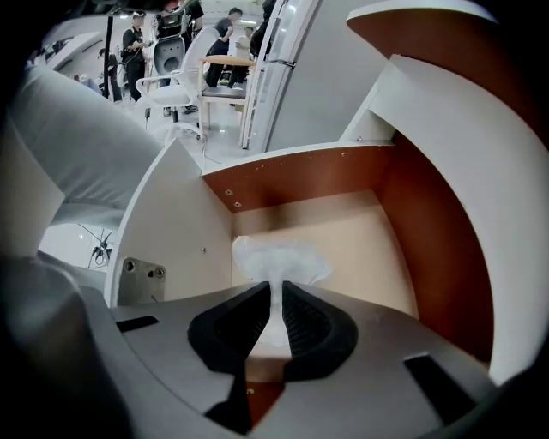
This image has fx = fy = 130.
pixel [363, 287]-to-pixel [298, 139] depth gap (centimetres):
38.7
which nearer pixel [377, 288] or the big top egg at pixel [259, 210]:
Not visible.
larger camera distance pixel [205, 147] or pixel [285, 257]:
pixel [205, 147]
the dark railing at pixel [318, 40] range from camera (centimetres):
Not in frame.
